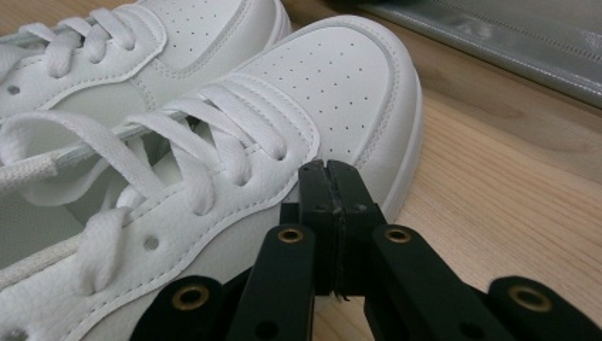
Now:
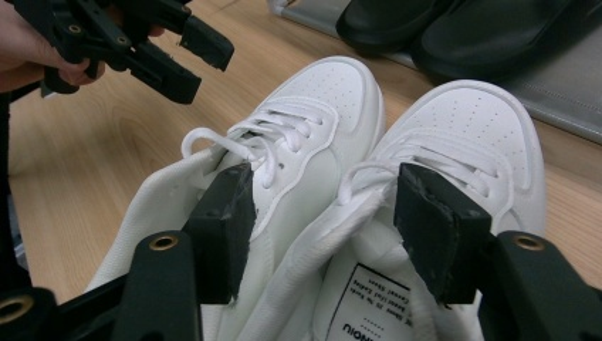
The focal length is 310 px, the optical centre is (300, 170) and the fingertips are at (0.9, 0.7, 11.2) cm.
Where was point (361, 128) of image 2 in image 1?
[205, 67]
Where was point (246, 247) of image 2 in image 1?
out of view
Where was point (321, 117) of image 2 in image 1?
[135, 40]
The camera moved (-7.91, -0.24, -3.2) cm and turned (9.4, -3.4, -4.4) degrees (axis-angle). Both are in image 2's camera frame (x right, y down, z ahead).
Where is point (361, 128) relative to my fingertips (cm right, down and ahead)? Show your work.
Match in image 1: (205, 67)
Lens distortion: small
Corrected for the turn = (205, 67) rotated by (-9.4, 3.4, 4.4) degrees = (234, 116)
Parallax in x = 234 − 361 = -127 px
Pixels from centre = 234 − 300 = -66 px
Depth = (focal length × move right − pixels from centre × move ahead) ÷ parallax = (310 × (-7.91) − (-66) × (-3.2)) ÷ (-127) = (-2452.1 − 211.2) ÷ (-127) = -2663.3 ÷ (-127) = 21.0 cm
Right of the camera = (x − centre x) × depth ÷ focal length = (361 − 300) × 21.0 ÷ 310 = 4.1 cm
Down from the camera = (y − centre y) × depth ÷ focal length = (128 − 170) × 21.0 ÷ 310 = -2.8 cm
From the fingertips = (right, down, depth) − fingertips = (4.1, -2.8, 21.0) − (0.9, 0.7, 11.2) = (3.2, -3.5, 9.8) cm
Would closing now pinch that exact spot? no
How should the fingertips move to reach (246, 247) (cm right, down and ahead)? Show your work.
Match in image 1: out of view, so can't triangulate
Depth by eye ≈ 9.1 cm
Right of the camera = (x − centre x) × depth ÷ focal length = (246 − 300) × 9.1 ÷ 310 = -1.6 cm
Down from the camera = (y − centre y) × depth ÷ focal length = (247 − 170) × 9.1 ÷ 310 = 2.3 cm
From the fingertips = (right, down, depth) − fingertips = (-1.6, 2.3, 9.1) − (0.9, 0.7, 11.2) = (-2.5, 1.6, -2.1) cm
Would closing now pinch that exact spot? maybe
